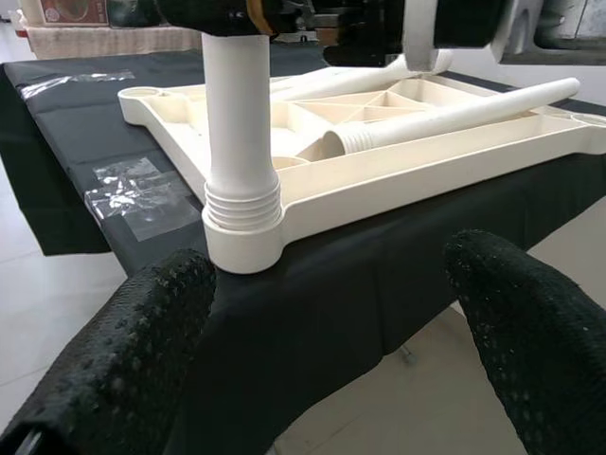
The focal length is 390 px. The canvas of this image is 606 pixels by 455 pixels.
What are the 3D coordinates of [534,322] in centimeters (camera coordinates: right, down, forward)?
(4.1, 1.7, 6.9)

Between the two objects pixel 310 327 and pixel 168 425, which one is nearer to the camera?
pixel 168 425

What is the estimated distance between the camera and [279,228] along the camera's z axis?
25.5 centimetres

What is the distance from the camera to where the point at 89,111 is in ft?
1.704

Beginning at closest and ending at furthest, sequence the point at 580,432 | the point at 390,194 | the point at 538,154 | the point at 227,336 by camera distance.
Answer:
the point at 580,432, the point at 227,336, the point at 390,194, the point at 538,154

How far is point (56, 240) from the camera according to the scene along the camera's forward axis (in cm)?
89.8

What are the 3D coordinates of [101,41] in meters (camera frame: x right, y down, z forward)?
(-0.648, -0.590, 1.225)

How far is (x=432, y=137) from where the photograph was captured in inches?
14.27

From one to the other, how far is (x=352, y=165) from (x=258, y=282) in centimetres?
13.4

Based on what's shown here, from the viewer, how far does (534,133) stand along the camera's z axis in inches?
18.17

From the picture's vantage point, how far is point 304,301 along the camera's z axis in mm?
257

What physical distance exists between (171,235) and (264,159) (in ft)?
0.351

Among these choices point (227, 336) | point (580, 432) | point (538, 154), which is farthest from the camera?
point (538, 154)

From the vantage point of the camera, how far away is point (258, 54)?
19.4 centimetres

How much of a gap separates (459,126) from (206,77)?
0.304 meters

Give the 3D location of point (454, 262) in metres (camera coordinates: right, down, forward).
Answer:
(0.037, 0.009, 0.096)

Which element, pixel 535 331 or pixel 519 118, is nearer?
pixel 535 331

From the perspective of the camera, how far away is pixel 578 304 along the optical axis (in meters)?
0.065

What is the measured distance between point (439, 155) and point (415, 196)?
71 millimetres

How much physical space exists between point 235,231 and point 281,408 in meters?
0.132

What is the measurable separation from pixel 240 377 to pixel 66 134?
374mm

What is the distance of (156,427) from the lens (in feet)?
0.223

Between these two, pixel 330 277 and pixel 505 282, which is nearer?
pixel 505 282
